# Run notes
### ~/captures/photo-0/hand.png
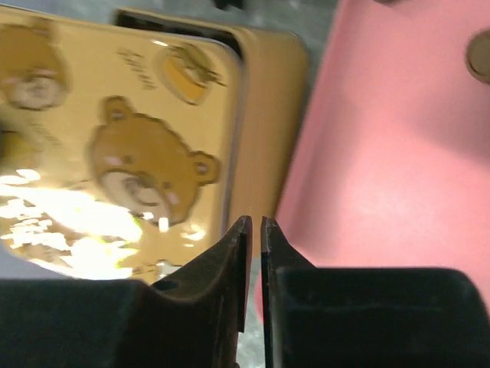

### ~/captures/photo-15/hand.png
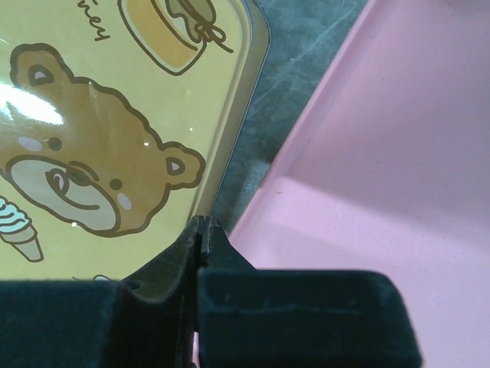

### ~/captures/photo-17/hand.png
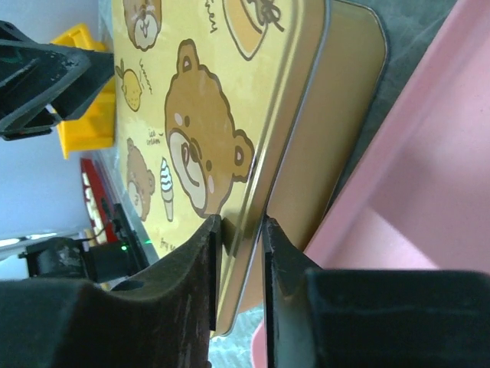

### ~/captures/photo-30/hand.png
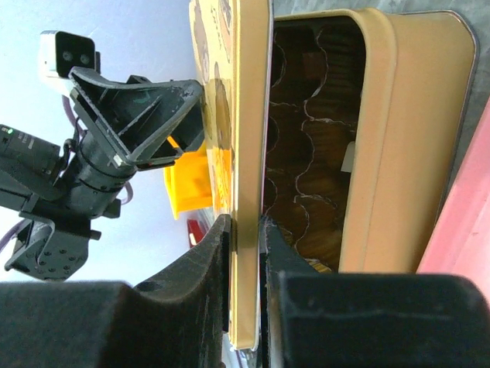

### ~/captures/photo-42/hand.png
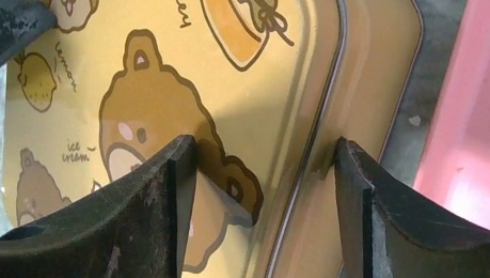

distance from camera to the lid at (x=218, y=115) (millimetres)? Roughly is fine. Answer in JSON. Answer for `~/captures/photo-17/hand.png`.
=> {"value_mm": 144}
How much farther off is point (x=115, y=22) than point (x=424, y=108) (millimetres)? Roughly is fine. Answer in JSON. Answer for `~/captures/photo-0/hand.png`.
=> {"value_mm": 109}
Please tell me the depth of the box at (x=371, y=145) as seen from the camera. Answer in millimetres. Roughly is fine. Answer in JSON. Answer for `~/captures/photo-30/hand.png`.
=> {"value_mm": 136}
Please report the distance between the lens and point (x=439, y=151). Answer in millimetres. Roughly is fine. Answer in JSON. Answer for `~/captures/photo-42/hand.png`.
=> {"value_mm": 166}
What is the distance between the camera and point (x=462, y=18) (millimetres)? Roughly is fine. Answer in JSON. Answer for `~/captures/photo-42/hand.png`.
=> {"value_mm": 151}
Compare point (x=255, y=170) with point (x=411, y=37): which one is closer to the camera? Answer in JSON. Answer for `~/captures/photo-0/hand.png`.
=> {"value": "point (x=411, y=37)"}
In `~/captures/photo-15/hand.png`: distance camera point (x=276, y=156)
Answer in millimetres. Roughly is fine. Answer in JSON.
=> {"value_mm": 184}
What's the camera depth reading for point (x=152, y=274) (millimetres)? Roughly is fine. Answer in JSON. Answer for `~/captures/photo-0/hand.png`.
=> {"value_mm": 236}
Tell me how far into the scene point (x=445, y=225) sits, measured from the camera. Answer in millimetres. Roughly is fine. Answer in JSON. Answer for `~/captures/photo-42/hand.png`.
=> {"value_mm": 76}
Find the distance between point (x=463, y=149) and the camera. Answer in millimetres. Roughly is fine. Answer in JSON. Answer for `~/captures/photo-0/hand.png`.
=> {"value_mm": 162}
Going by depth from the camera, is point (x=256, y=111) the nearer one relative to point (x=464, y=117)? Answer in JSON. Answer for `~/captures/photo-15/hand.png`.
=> {"value": false}
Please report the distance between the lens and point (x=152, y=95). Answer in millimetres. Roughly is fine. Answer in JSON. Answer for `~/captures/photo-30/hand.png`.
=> {"value_mm": 279}
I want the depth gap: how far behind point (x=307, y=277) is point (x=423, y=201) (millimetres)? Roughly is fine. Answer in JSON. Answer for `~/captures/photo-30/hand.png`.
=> {"value_mm": 123}
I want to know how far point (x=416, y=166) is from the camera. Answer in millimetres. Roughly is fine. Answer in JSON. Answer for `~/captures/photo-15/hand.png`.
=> {"value_mm": 166}
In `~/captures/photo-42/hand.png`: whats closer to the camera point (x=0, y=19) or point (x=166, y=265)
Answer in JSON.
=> {"value": "point (x=166, y=265)"}
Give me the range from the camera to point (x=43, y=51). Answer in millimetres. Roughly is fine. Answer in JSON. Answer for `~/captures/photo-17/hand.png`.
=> {"value_mm": 239}
